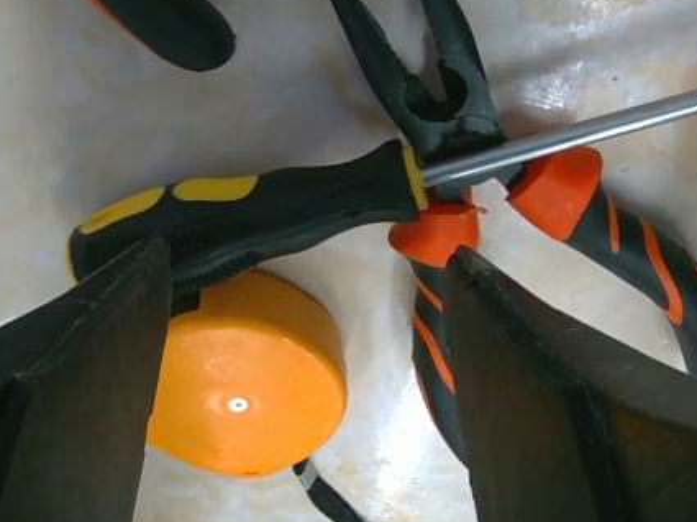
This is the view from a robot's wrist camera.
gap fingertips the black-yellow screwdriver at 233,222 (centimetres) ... 1.7
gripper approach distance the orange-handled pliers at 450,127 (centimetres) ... 2.2
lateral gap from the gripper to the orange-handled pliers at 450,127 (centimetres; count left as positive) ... -3.1
